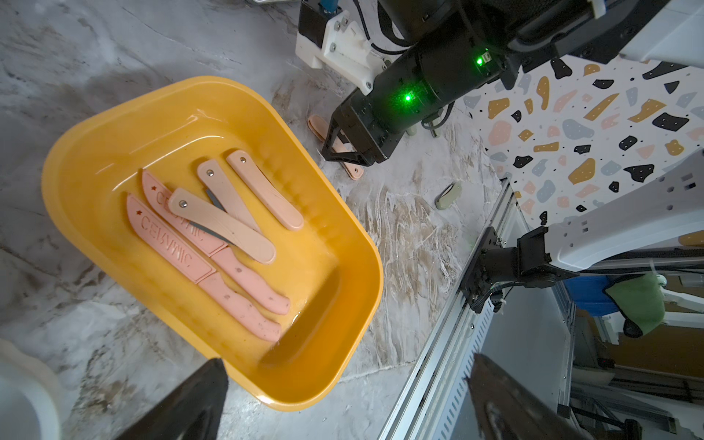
Prompt: Side of the salmon-pink knife @ (x=206, y=242) with respect to the end effector: left or right?
a) right
b) left
Response: b)

Prompt: By how much should the gripper move forward to bring its tips level with the salmon-pink knife @ (x=206, y=242)?
a) 56 mm
b) 85 mm
c) 130 mm
d) 36 mm
Response: c)

Prompt: Along the approach direction, how far is the yellow tub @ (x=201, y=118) past the fingertips?
a) 93 mm
b) 173 mm
c) 321 mm
Response: b)

Prompt: To get my fingers lined up with the yellow tub, which way and how far do I move sideways?
a) 129 mm right
b) 129 mm left
Response: b)

Prompt: In the gripper's own coordinates, how far up or down is the yellow tub from its approach axis?
a) 71 mm up
b) 71 mm down
Response: a)

